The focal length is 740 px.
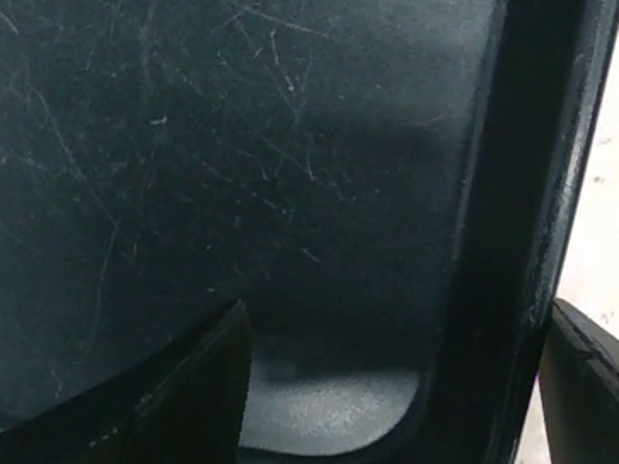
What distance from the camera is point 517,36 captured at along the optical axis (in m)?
0.14

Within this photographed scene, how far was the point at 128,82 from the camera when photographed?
0.14 meters

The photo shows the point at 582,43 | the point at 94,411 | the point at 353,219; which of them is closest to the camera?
the point at 94,411

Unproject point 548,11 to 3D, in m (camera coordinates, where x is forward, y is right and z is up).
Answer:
(0.131, 0.044, 0.041)

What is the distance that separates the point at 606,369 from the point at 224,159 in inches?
3.18

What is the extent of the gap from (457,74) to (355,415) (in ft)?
0.24

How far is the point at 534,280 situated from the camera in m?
0.14

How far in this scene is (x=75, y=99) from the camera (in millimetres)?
145

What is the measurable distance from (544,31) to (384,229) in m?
0.05

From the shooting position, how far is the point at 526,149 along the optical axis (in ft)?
0.45

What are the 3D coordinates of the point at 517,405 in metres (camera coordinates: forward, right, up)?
(0.138, 0.040, -0.033)

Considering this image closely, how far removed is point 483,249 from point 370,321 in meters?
0.03

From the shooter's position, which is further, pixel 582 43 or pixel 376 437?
pixel 376 437

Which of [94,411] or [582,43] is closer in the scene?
[94,411]

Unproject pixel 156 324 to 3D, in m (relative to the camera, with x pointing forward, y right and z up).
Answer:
(0.155, -0.031, -0.019)

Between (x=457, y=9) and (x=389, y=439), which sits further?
(x=389, y=439)

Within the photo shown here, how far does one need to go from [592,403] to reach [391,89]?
0.07m

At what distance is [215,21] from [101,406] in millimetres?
77

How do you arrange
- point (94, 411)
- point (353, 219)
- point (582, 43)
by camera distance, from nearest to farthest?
point (94, 411)
point (582, 43)
point (353, 219)

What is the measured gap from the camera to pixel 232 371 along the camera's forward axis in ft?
0.43

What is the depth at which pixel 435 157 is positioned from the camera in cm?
14.3

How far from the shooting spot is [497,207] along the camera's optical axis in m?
0.14

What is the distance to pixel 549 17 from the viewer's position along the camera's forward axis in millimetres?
131
